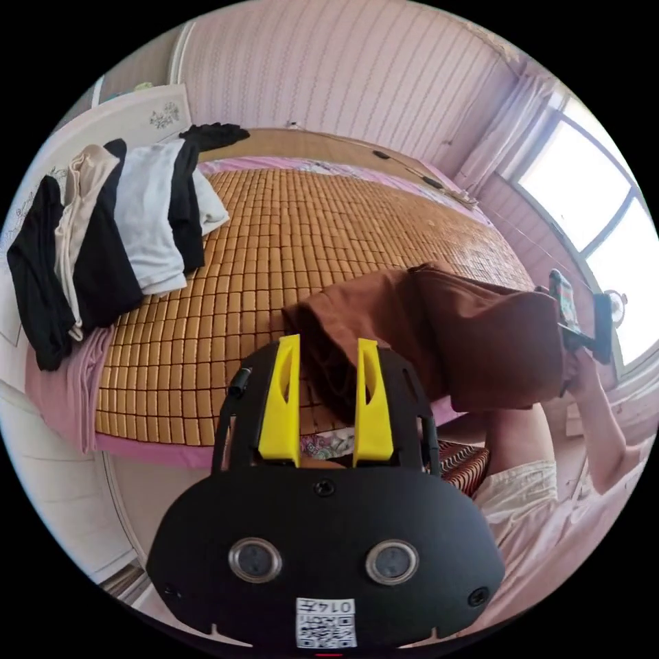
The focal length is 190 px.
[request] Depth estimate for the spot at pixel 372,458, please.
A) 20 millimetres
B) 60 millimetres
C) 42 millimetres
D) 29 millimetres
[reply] B
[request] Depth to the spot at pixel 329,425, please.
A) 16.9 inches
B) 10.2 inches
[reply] B
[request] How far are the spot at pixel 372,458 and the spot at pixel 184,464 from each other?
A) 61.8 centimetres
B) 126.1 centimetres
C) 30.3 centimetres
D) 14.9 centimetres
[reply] C
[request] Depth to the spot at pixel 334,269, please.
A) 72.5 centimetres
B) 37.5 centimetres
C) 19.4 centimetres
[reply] B
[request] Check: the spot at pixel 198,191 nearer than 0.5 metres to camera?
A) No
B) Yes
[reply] B
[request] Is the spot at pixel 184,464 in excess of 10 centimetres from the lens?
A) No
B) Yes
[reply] B
